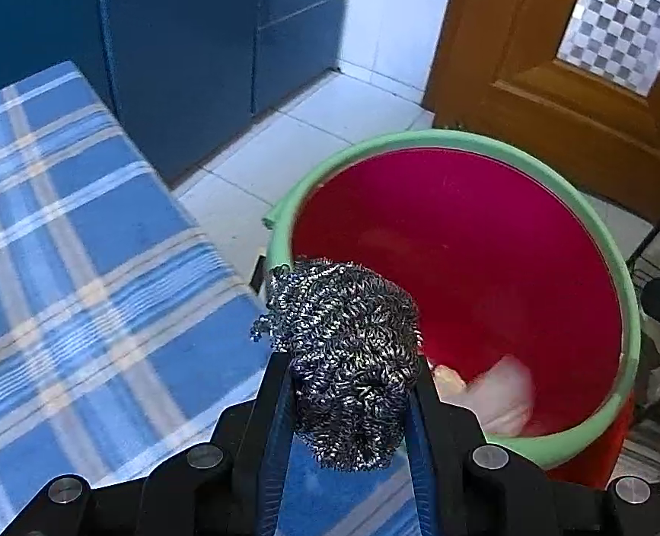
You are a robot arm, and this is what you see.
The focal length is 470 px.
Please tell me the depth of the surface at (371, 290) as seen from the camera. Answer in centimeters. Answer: 12.2
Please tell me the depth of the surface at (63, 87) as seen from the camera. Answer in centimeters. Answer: 30.9
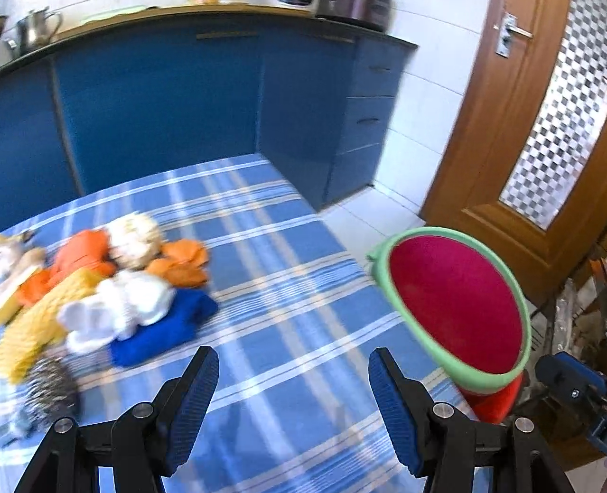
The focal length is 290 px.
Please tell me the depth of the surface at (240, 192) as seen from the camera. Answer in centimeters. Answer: 36.7
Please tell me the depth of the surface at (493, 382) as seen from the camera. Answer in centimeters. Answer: 22.9
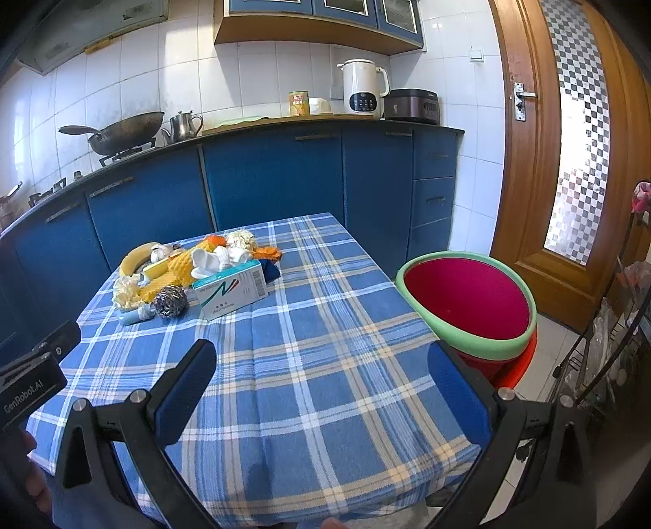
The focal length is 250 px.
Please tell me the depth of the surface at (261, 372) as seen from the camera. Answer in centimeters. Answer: 21.7
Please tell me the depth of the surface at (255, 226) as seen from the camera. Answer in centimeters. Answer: 56.0
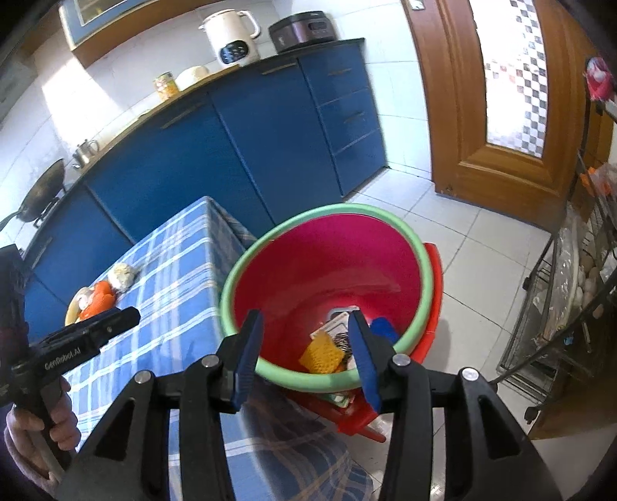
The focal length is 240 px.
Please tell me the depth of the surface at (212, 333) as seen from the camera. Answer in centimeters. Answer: 22.8
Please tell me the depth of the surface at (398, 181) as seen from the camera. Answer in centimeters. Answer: 117.7
